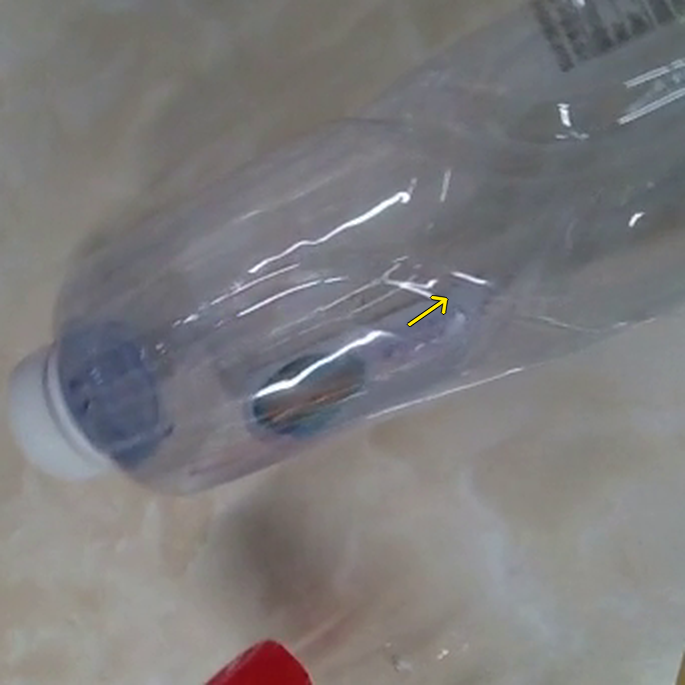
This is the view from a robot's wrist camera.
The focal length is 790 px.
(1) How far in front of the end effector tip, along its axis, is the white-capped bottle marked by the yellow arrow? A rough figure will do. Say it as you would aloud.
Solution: nine centimetres
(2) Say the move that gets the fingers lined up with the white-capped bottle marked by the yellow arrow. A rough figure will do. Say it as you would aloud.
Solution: right: three centimetres, up: one centimetre
